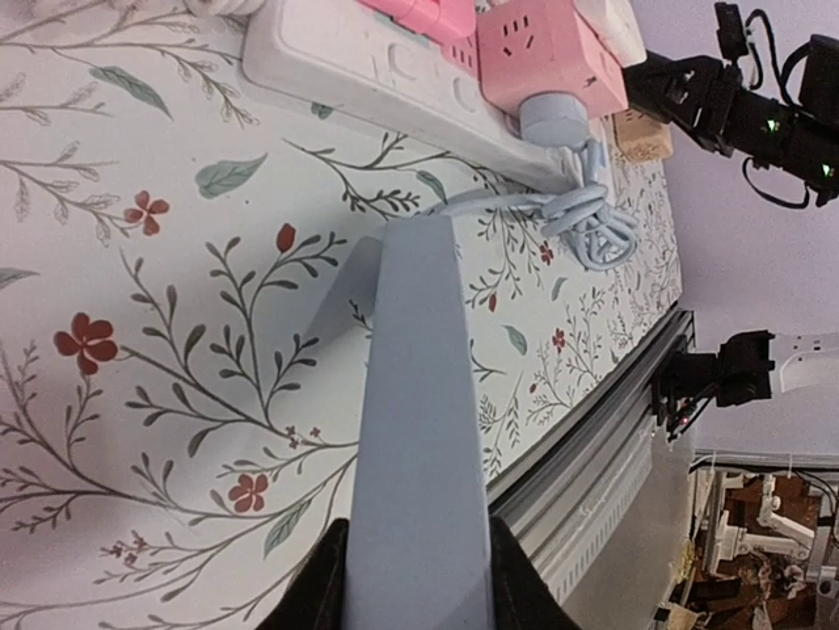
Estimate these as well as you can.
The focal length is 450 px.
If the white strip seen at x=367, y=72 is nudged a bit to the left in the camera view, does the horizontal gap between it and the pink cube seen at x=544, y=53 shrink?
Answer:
No.
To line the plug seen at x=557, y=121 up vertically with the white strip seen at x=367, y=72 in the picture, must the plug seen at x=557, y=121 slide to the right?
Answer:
No.
